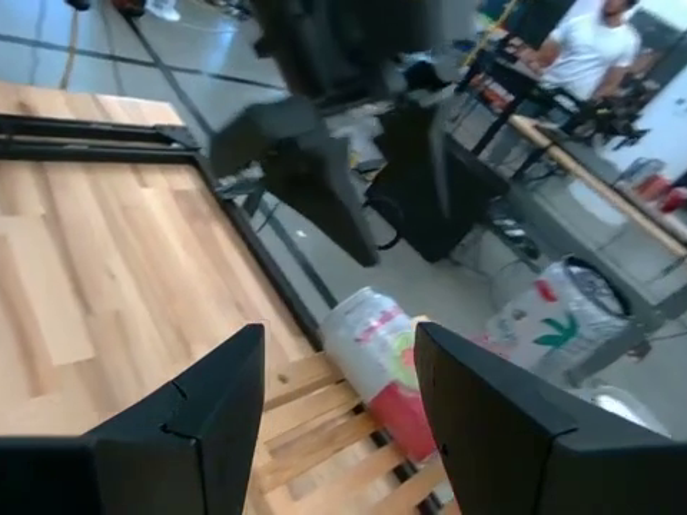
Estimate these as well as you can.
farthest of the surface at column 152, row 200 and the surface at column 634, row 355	The surface at column 634, row 355
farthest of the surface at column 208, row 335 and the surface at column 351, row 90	The surface at column 208, row 335
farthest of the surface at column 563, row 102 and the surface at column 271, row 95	The surface at column 271, row 95
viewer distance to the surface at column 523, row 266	3.05 meters
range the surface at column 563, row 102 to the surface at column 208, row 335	2.86 meters
